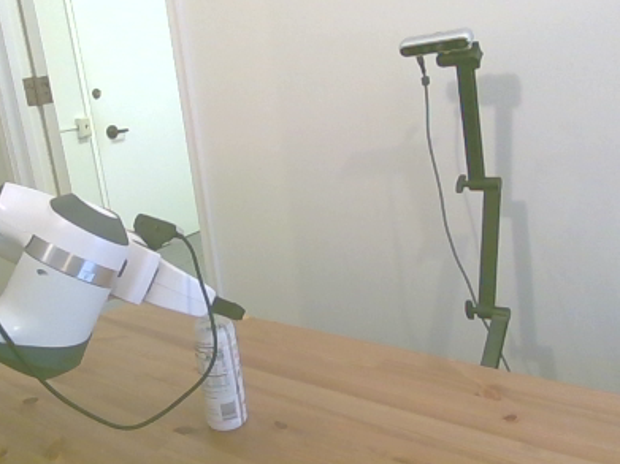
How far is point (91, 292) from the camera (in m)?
0.608
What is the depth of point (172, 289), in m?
0.699
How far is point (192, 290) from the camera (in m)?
0.709
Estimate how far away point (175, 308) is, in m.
0.702
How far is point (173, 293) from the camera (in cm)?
70.0
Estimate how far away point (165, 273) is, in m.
0.699
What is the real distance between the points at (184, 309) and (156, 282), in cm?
4.5
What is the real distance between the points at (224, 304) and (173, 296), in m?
0.131
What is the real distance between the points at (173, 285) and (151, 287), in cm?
2.5
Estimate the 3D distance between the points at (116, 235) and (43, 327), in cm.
11.1
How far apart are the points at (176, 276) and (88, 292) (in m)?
0.123
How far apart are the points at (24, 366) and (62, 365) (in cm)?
3.5
